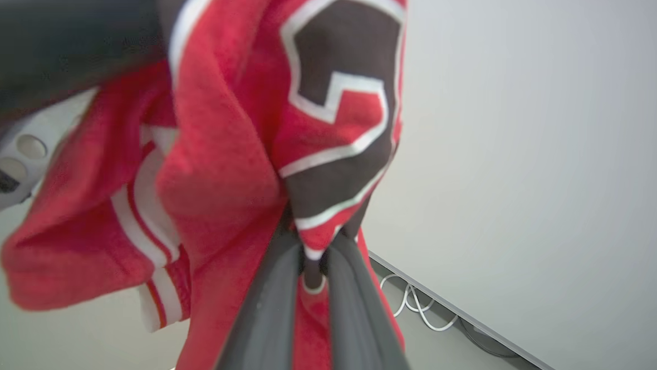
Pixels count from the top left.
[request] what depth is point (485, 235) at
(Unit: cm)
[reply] From where the picture was taken, point (485, 235) is about 58.3 cm away.
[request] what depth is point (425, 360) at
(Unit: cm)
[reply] From where the picture was taken, point (425, 360) is about 63.2 cm away.
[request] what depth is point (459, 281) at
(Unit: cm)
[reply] From where the picture was taken, point (459, 281) is about 65.4 cm away.
